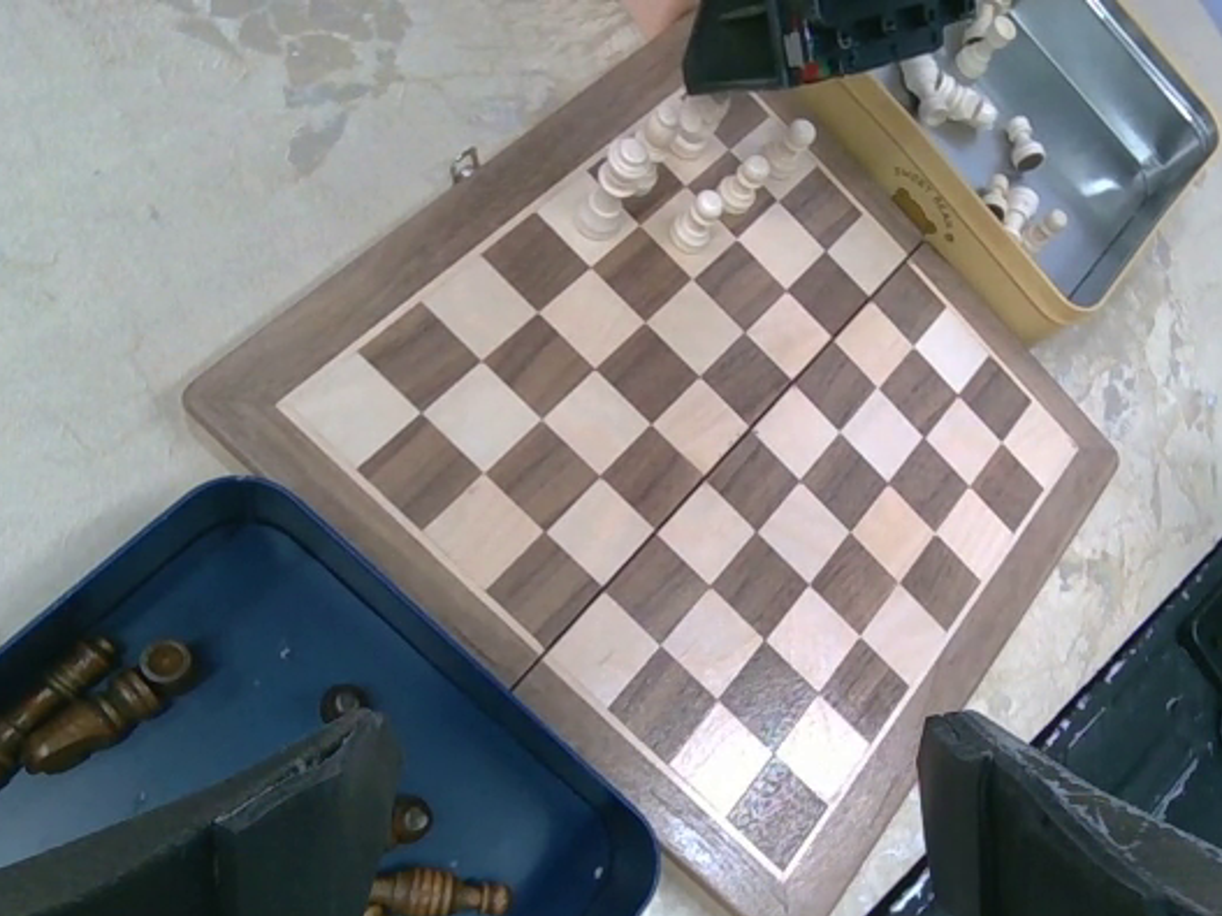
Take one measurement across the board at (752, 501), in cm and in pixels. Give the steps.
Actual size ≈ 28.3 cm
Opposite edges: (432, 206), (964, 696)
Size in the image = √((964 − 432)² + (696 − 206)²) = 723 px
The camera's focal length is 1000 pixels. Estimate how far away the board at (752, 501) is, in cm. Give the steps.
Distance from the camera = focal length × actual size ÷ size in the image = 1000 × 28.3 ÷ 723 = 39.1 cm
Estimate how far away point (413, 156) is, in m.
0.394
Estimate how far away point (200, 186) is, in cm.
35.8
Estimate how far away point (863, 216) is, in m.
0.449
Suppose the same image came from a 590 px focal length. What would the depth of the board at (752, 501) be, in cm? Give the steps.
Distance from the camera = focal length × actual size ÷ size in the image = 590 × 28.3 ÷ 723 = 23.1 cm
